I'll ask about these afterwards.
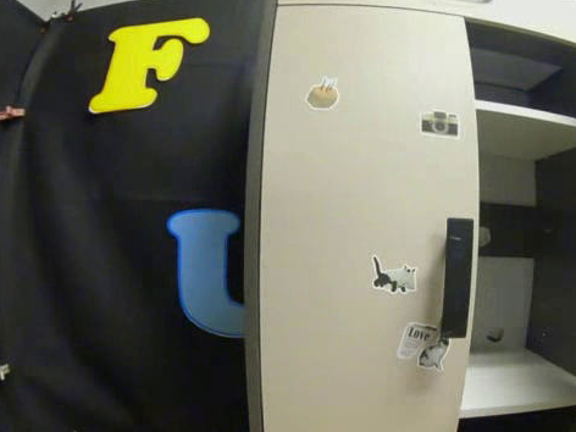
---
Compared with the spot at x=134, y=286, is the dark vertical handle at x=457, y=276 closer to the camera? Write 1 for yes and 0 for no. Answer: 1
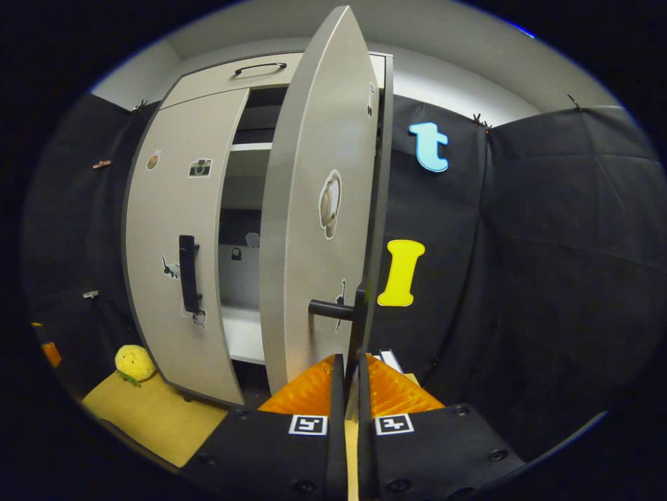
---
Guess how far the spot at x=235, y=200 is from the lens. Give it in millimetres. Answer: 592
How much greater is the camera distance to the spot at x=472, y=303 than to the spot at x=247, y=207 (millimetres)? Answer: 98
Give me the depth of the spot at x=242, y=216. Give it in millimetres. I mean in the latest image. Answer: 600
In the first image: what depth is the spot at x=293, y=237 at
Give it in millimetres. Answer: 431
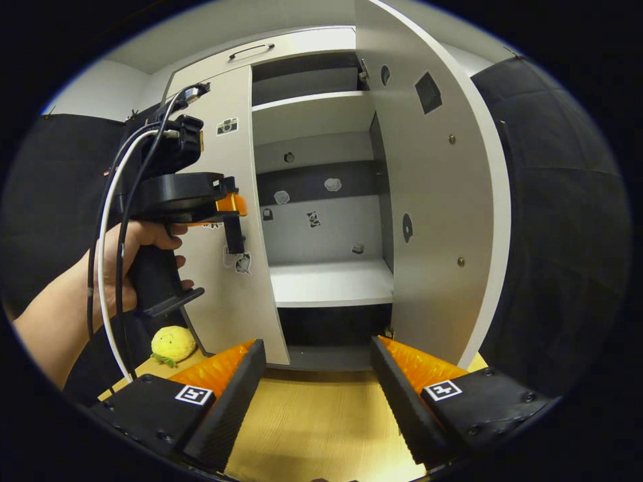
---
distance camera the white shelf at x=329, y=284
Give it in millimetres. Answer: 466
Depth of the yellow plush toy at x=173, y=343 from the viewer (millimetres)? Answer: 460
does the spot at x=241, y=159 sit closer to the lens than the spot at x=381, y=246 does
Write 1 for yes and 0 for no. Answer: 1
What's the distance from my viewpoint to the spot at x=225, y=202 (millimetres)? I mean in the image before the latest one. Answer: 589
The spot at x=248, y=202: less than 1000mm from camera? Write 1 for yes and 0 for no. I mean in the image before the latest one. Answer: 1
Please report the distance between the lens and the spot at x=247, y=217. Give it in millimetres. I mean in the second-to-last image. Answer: 603
